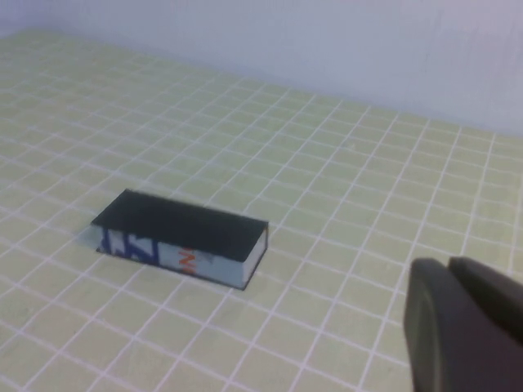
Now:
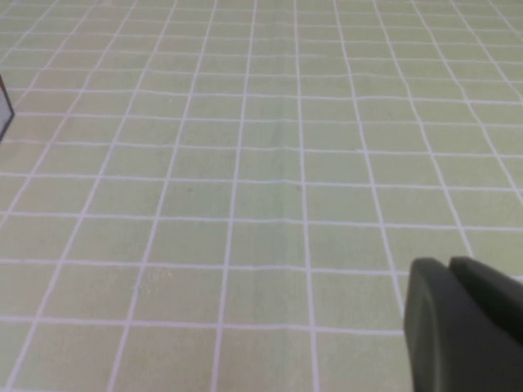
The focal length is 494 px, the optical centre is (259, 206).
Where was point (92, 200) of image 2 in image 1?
[312, 353]
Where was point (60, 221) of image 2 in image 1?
[286, 365]
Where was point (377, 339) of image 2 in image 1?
out of view
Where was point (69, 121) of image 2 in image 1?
[305, 267]
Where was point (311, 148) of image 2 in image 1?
hidden
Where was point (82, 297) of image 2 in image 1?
out of view
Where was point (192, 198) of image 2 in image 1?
[391, 380]
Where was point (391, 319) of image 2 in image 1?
out of view
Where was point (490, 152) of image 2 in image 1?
out of view
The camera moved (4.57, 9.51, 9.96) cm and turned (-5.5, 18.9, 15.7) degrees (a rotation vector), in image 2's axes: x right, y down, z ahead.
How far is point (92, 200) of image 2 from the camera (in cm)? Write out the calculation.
In image 1: (312, 353)
Lens distortion: small
With the camera's turn undone = (312, 353) rotated by (5.5, -18.9, -15.7) degrees = (181, 307)
Parallax in y = 307 - 200 = 107 px
Pixels from centre = 307 - 206 = 101 px
Depth = (focal length · move down - pixels from centre · move ahead) / parallax = (494 · 9.51 - 101 · 9.96) / 107 = (4697.94 - 1005.96) / 107 = 3691.98 / 107 = 34.5 cm
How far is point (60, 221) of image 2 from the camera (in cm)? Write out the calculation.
In image 1: (286, 365)
Lens distortion: small
With the camera's turn undone = (286, 365) rotated by (5.5, -18.9, -15.7) degrees = (159, 327)
Parallax in y = 327 - 221 = 106 px
Pixels from centre = 327 - 206 = 121 px
Depth = (focal length · move down - pixels from centre · move ahead) / parallax = (494 · 9.51 - 121 · 9.96) / 106 = (4697.94 - 1205.16) / 106 = 3492.78 / 106 = 33.0 cm
